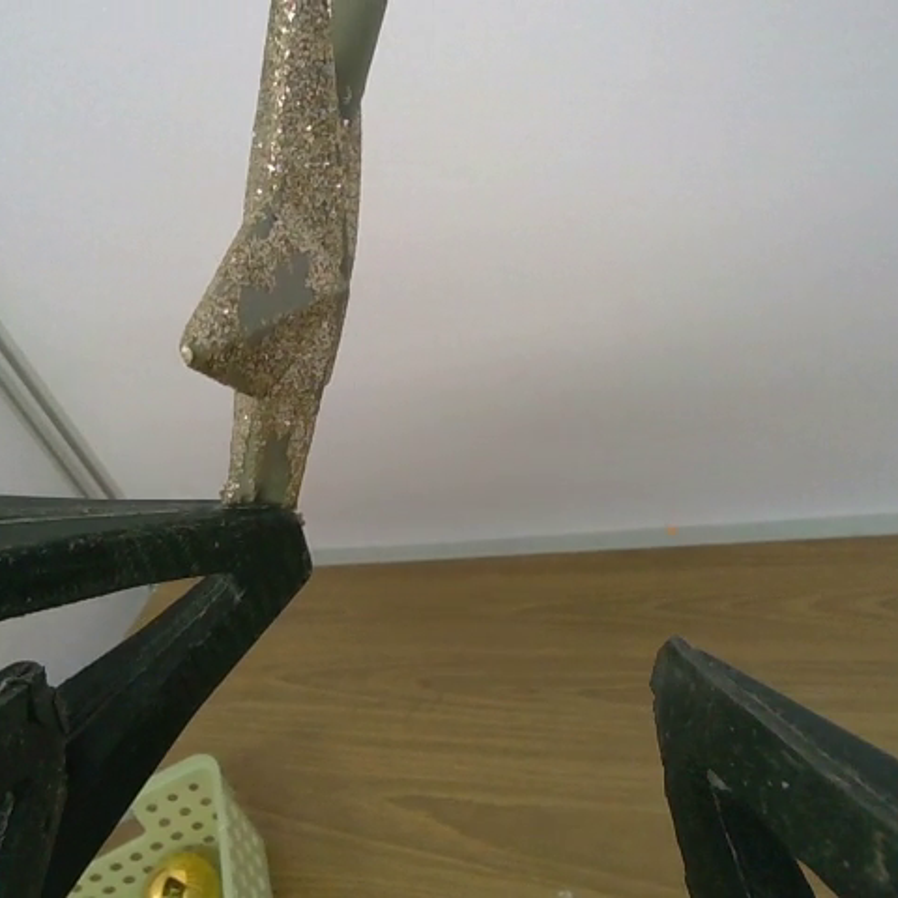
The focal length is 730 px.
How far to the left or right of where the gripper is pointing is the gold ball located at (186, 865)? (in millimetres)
left by 102 millimetres

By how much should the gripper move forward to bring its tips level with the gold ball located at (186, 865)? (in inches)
8.4 inches

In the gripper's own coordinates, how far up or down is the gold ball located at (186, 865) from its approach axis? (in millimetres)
down by 350 millimetres

